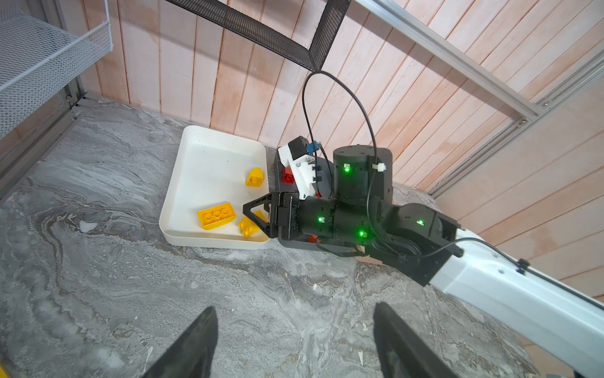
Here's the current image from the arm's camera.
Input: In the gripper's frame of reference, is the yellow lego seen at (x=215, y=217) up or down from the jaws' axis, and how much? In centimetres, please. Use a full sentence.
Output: The up/down offset of the yellow lego seen at (x=215, y=217) from the tool axis, in gripper coordinates, is 12.2cm down.
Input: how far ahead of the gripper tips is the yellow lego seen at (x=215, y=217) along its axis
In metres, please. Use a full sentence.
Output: The approach depth from the fingertips to the yellow lego seen at (x=215, y=217) is about 0.273m.
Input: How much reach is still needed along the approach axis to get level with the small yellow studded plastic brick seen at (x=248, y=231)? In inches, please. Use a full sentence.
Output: Depth-wise, along the approach, the small yellow studded plastic brick seen at (x=248, y=231) lies in front of the fingers by 10.8in.
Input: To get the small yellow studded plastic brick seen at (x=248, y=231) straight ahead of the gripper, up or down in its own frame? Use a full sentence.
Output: To aim directly at the small yellow studded plastic brick seen at (x=248, y=231), the end effector must shift, in its own frame, down.
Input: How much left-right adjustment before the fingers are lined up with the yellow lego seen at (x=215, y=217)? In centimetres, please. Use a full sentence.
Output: Compared with the fingertips, the yellow lego seen at (x=215, y=217) sits off to the side by 14.5cm left.
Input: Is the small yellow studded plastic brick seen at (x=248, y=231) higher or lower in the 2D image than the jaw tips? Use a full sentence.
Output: In the 2D image, the small yellow studded plastic brick seen at (x=248, y=231) appears higher than the jaw tips.
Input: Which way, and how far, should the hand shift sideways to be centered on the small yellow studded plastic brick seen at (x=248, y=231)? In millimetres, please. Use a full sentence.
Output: Centering the tool tip on the small yellow studded plastic brick seen at (x=248, y=231) calls for a sideways translation of 87mm left.
